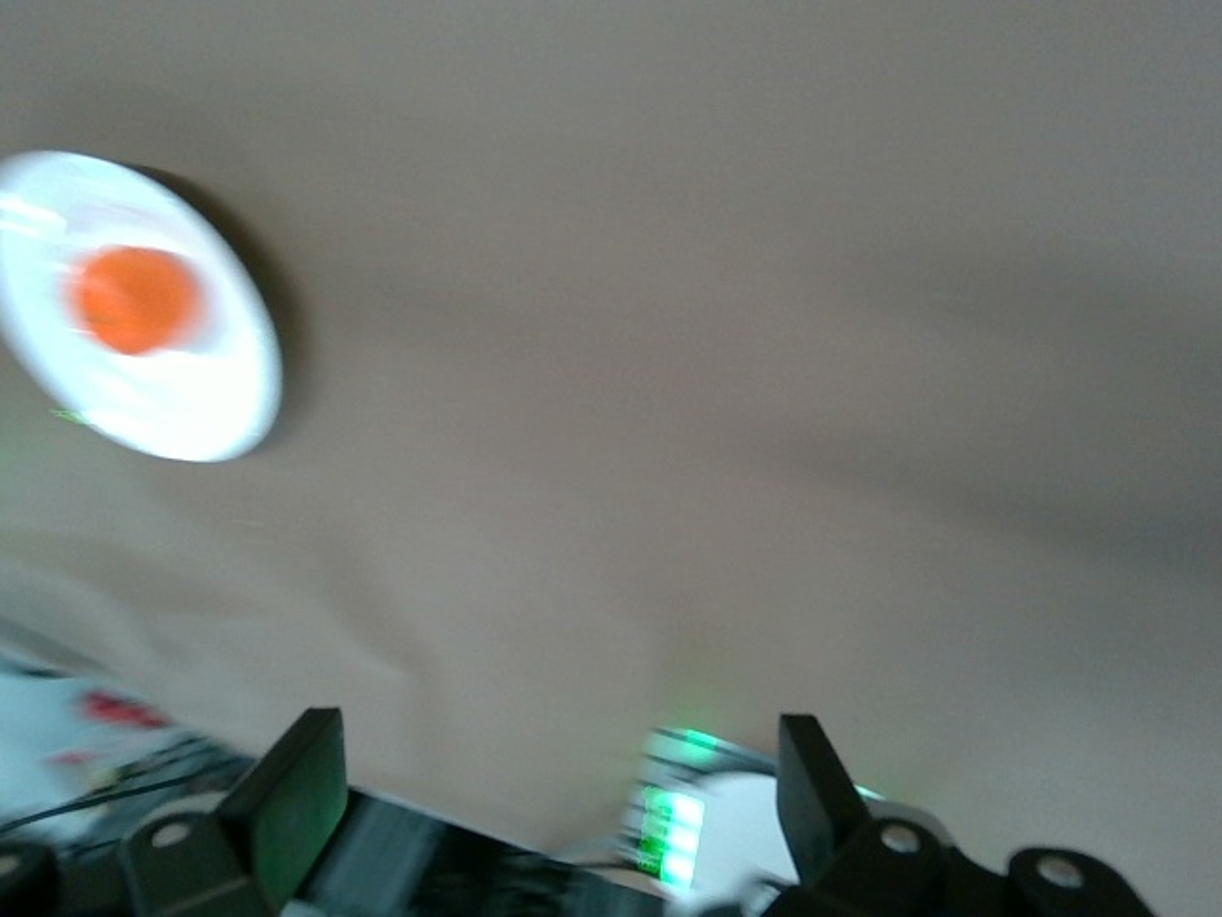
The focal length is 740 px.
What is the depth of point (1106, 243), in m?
0.36
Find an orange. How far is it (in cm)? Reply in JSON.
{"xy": [134, 297], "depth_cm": 47.8}
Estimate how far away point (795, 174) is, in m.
0.39
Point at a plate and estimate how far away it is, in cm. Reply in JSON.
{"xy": [193, 400], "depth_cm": 55.9}
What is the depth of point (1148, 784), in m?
0.52
